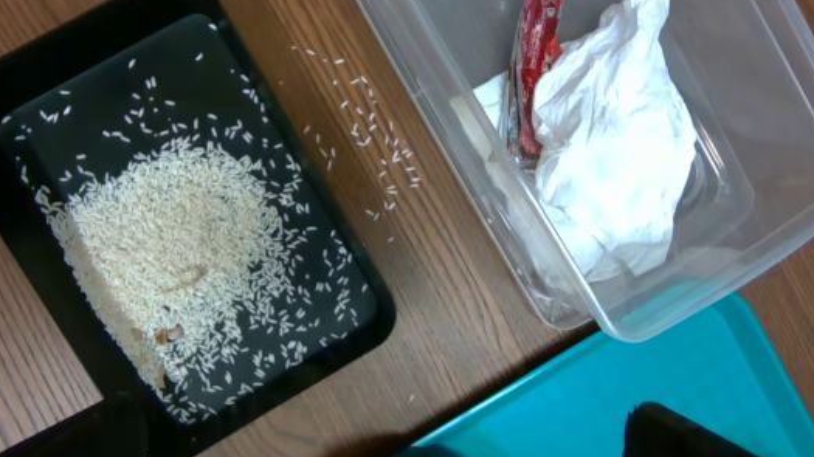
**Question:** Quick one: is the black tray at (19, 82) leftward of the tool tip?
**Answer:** Yes

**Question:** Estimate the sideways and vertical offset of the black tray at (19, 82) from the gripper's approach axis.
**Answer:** Move the gripper 236 millimeters to the left and 25 millimeters up.

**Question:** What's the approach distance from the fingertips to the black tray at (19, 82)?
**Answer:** 261 millimeters along the approach axis.

